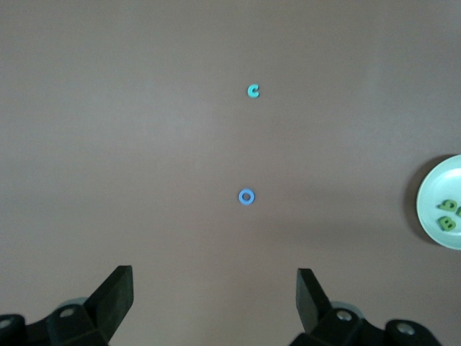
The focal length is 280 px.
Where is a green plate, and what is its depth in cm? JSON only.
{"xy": [432, 189], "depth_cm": 58.0}
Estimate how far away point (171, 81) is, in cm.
58.5
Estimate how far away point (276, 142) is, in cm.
58.9
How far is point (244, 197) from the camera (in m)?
0.601
